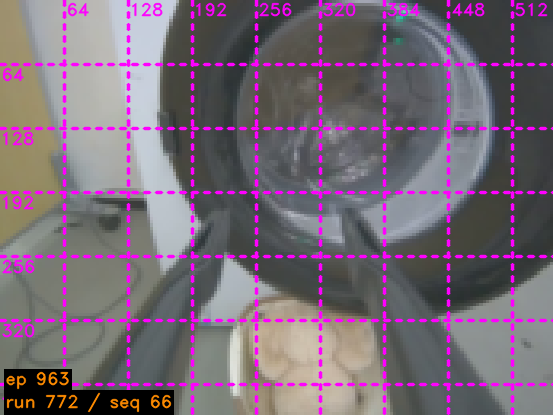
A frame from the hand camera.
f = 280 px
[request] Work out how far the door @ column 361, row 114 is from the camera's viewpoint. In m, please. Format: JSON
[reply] {"result_m": 0.432}
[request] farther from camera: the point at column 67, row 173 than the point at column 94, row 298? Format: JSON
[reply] {"result": true}
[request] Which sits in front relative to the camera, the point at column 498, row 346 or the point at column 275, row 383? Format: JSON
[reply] {"result": "point at column 275, row 383"}
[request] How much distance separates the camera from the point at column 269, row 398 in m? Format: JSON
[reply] {"result_m": 0.474}
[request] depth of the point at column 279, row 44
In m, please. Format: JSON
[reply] {"result_m": 0.363}
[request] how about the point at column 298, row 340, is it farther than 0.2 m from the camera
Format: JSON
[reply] {"result": true}
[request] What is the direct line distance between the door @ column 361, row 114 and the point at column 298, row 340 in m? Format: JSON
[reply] {"result_m": 0.382}
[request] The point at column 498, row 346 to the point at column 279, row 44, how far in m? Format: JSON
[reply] {"result_m": 0.780}
